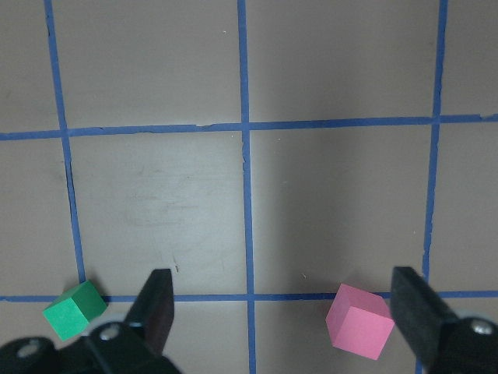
The green cube seen at [80, 304] is where the pink cube seen at [360, 323] has to end up. Which way does it move, left or right?
Left.
Is the pink cube seen at [360, 323] narrow enough for the fingers, given they open to 20 cm? (yes/no)
Yes.
